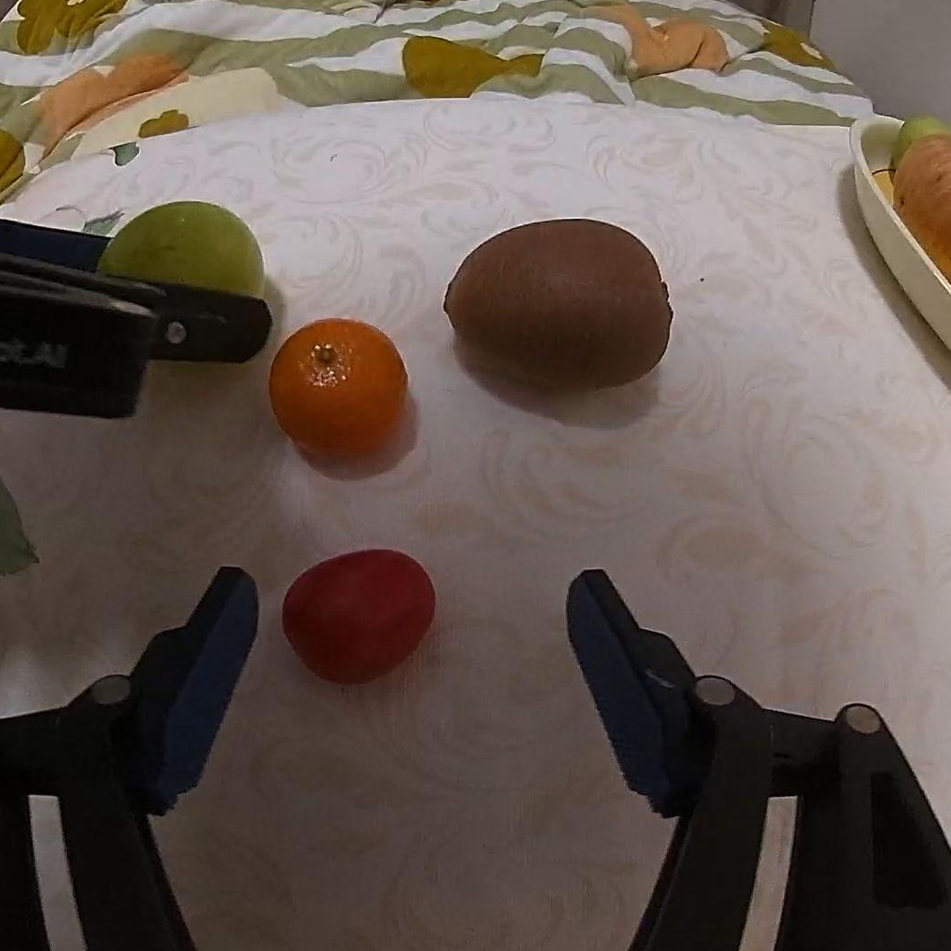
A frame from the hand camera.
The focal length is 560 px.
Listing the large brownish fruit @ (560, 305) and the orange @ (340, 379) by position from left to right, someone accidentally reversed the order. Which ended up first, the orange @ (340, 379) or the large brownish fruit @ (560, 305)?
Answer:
The large brownish fruit.
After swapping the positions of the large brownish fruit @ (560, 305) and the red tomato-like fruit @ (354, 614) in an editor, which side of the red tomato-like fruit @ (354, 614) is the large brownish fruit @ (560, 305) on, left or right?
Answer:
Left.
